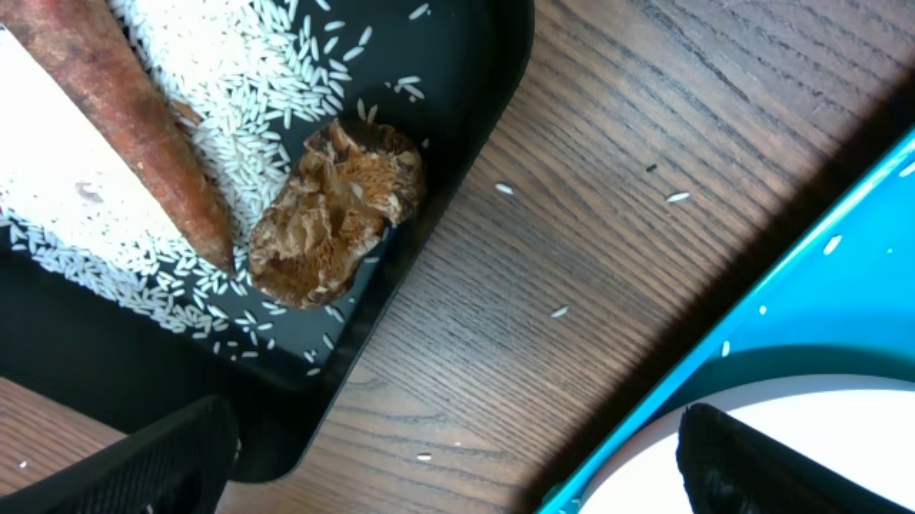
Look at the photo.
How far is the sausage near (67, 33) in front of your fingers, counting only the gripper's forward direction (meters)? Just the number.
0.070

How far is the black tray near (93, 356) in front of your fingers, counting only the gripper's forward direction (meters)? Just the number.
0.068

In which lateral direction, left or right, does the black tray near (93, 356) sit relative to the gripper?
left

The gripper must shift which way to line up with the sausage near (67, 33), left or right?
left

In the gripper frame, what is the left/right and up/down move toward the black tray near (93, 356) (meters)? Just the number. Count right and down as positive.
-0.136, 0.037

